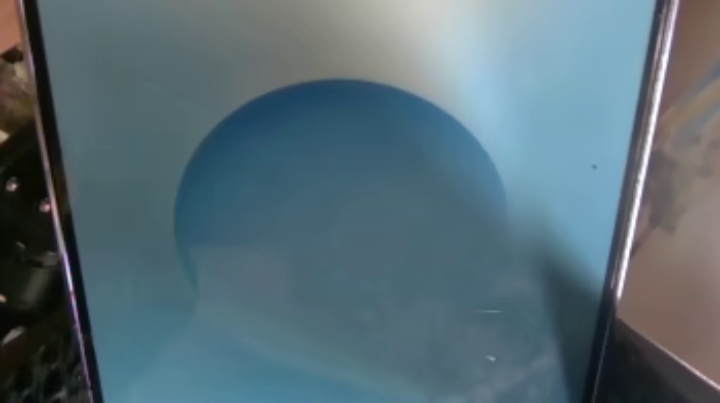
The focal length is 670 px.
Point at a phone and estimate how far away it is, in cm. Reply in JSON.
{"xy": [348, 13], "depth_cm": 7.2}
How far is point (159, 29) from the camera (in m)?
0.07
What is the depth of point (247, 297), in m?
0.09
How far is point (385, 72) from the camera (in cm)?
7.5
